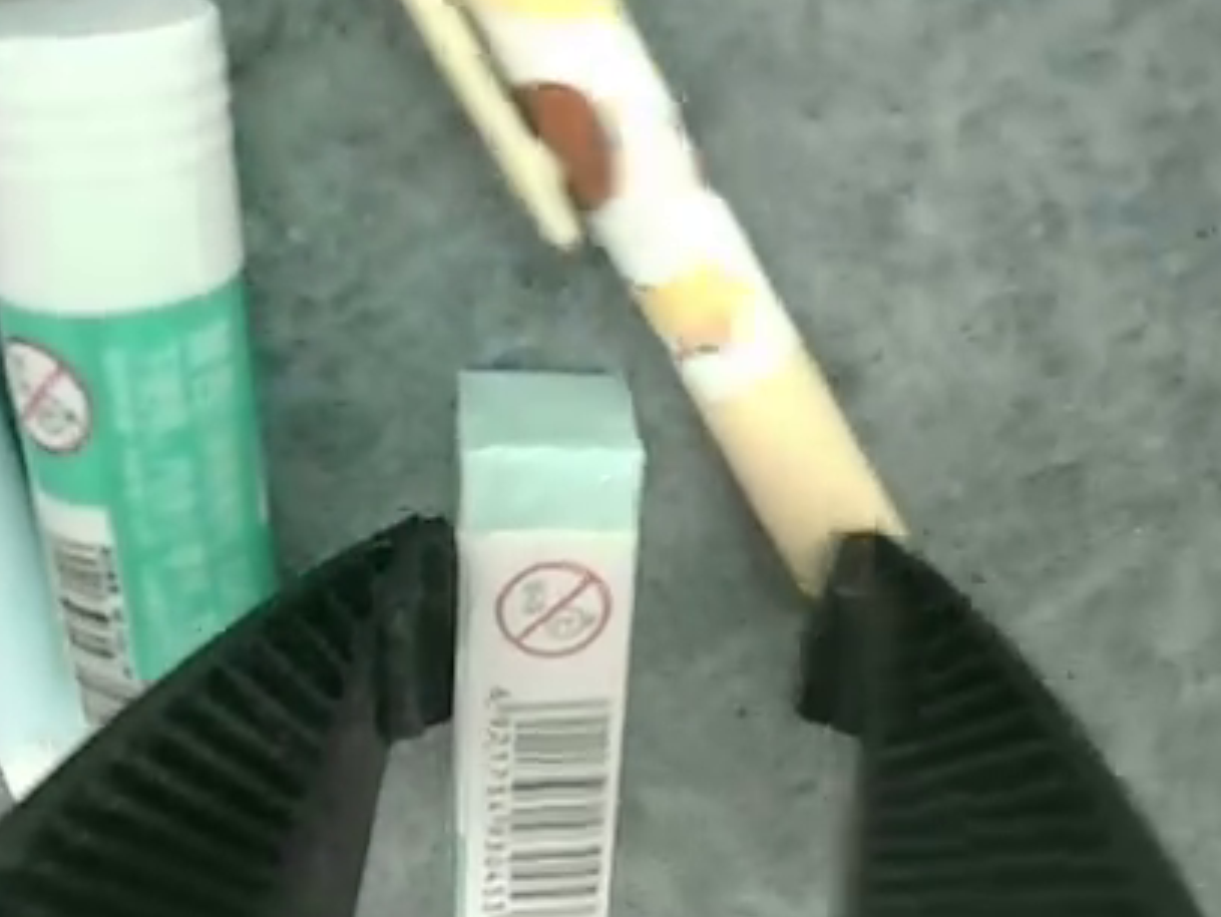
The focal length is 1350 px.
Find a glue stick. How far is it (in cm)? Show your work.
Location: (115, 344)
Opposite edges: (3, 365), (251, 335)
Size in the image = sqrt((251 - 3)**2 + (365 - 335)**2) = 250 px
Real size ~ 1.8 cm
Depth = focal length * real size / size in the image = 1350 * 1.8 / 250 = 9.7 cm
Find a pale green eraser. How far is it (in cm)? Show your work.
Location: (545, 674)
Opposite edges: (456, 665), (627, 668)
Size in the image = sqrt((627 - 456)**2 + (668 - 665)**2) = 171 px
Real size ~ 1.5 cm
Depth = focal length * real size / size in the image = 1350 * 1.5 / 171 = 11.8 cm
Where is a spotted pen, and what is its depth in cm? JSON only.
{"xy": [569, 130], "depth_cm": 10.1}
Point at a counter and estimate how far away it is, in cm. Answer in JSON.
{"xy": [1141, 70], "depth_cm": 10.6}
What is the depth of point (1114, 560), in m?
0.13
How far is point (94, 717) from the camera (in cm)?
11.8
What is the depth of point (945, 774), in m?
0.09
